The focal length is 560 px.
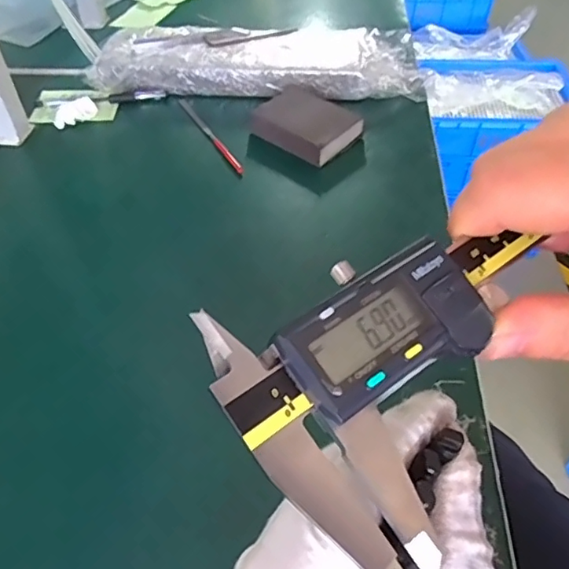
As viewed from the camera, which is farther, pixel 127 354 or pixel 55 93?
pixel 127 354

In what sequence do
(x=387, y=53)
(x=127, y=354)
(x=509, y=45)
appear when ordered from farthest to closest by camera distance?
(x=509, y=45), (x=127, y=354), (x=387, y=53)

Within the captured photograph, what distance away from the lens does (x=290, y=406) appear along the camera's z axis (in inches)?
5.65

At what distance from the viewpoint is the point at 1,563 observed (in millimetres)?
578

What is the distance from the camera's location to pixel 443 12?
61.91 inches

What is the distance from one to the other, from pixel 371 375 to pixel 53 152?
550mm

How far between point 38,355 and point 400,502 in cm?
67.2

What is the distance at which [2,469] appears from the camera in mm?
644

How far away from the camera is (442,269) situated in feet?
0.528

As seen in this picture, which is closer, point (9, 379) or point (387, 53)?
point (387, 53)

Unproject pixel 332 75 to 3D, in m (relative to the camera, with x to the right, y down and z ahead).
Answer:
(0.050, -0.221, 0.589)

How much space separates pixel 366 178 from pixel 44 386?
0.483m

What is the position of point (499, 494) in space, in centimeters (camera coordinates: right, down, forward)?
(12.6, 12.3, 32.7)

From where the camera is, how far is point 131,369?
30.80 inches

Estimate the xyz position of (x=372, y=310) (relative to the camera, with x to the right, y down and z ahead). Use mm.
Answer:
(24, 7, 154)

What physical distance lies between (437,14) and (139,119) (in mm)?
1261

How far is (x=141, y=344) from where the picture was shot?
2.593 feet

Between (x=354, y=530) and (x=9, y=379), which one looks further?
(x=9, y=379)

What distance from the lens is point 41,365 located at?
715 mm

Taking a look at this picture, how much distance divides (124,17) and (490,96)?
0.826 meters

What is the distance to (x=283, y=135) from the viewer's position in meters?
0.545

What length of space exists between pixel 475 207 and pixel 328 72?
464 millimetres

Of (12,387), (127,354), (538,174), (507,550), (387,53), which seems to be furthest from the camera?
(127,354)
